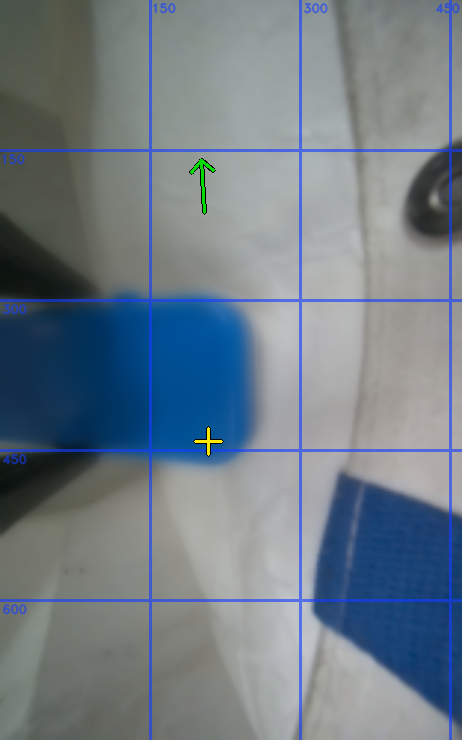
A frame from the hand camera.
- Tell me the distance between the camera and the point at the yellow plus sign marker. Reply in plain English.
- Its depth is about 6.4 centimetres.
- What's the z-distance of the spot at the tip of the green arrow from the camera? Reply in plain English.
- It's 6.9 centimetres away.
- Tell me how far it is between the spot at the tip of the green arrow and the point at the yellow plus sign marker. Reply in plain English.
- Straight line: 7.4 centimetres.
